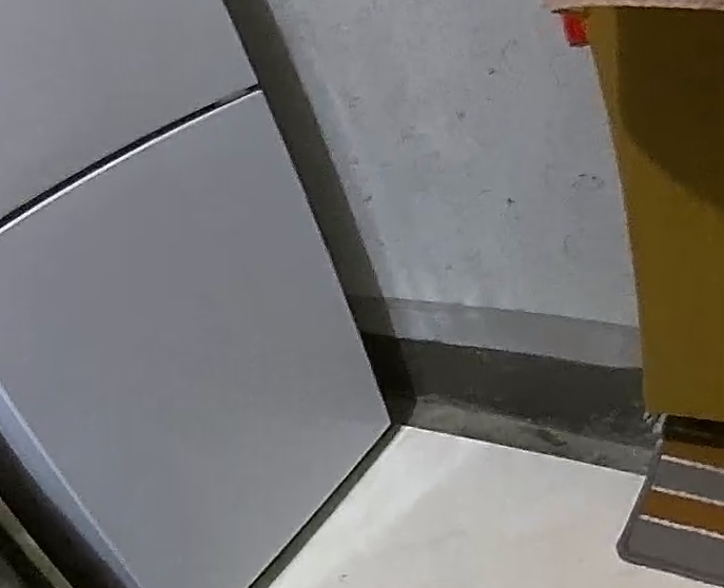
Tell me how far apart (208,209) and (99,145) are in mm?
163

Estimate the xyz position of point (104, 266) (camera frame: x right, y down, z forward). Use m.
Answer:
(-0.274, -0.040, 0.668)

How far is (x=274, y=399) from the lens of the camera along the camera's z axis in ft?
2.843

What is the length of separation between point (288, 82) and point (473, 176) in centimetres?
30.7

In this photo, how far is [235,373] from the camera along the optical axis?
0.814m

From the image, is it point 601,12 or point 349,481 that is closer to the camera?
point 601,12

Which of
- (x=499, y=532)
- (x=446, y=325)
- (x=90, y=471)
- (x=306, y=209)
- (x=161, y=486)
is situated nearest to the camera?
(x=90, y=471)

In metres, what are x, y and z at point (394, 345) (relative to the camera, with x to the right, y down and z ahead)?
(0.055, 0.085, 1.096)

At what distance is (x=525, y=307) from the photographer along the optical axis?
2.997 ft

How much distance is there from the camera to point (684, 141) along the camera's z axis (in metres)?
0.603

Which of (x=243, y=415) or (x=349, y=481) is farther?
(x=349, y=481)

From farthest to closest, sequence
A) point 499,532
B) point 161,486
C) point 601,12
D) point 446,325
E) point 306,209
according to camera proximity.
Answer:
1. point 446,325
2. point 306,209
3. point 499,532
4. point 161,486
5. point 601,12

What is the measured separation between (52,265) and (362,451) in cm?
58.4

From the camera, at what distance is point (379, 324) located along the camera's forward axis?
42.98 inches

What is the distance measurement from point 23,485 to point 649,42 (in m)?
0.920

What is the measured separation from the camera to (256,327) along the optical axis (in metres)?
0.840

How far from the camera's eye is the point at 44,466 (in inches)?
25.00

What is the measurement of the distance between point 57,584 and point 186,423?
0.990ft

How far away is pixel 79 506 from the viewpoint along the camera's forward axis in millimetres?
649

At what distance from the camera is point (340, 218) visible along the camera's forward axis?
1023mm

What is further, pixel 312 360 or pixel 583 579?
pixel 312 360

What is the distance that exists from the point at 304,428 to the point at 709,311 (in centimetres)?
57.0

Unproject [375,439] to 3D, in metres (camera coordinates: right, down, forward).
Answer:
(0.023, 0.237, 1.041)
